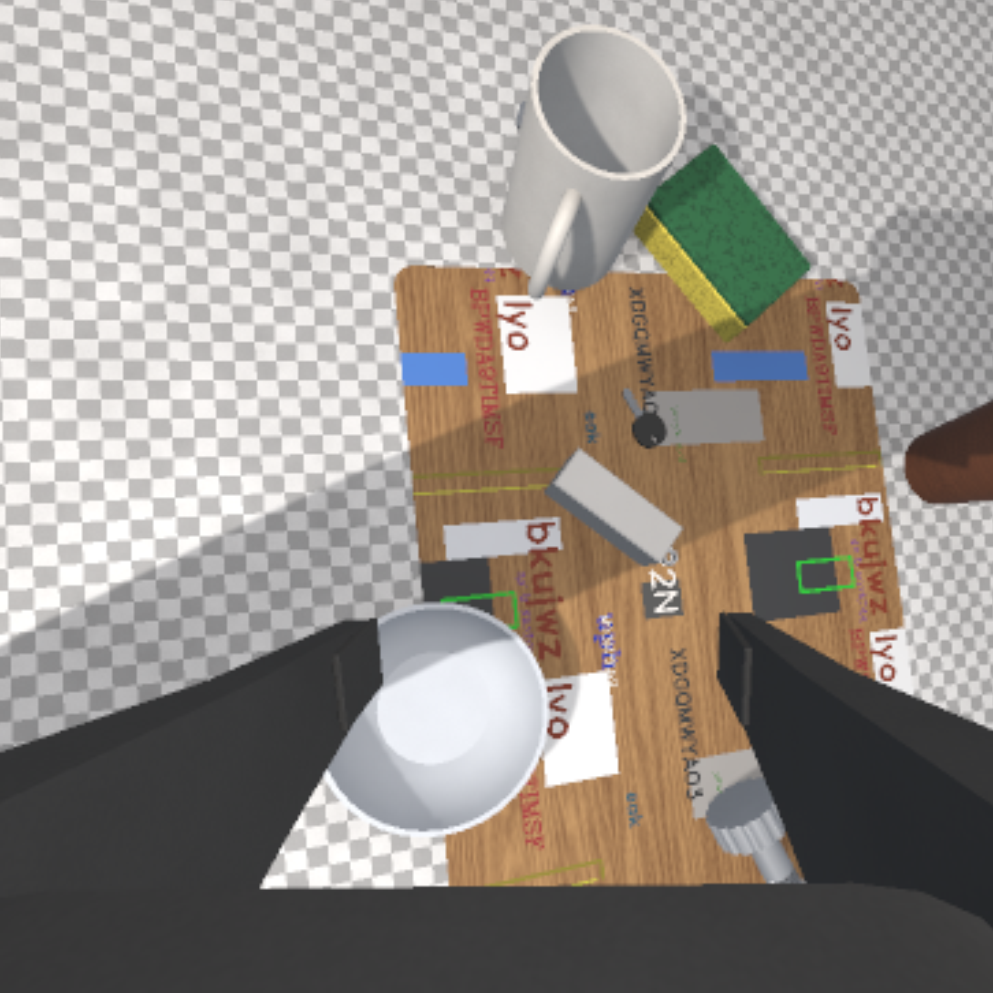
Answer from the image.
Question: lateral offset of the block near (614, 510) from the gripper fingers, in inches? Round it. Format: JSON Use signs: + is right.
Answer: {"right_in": 1}

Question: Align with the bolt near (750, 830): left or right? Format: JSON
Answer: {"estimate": "right"}

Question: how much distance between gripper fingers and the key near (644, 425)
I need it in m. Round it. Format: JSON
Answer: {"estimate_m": 0.27}

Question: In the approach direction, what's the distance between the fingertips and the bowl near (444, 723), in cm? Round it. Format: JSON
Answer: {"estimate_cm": 17}

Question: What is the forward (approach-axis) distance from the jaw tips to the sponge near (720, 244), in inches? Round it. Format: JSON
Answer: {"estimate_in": 11}

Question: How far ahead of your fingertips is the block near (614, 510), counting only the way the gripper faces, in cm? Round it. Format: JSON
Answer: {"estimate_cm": 21}

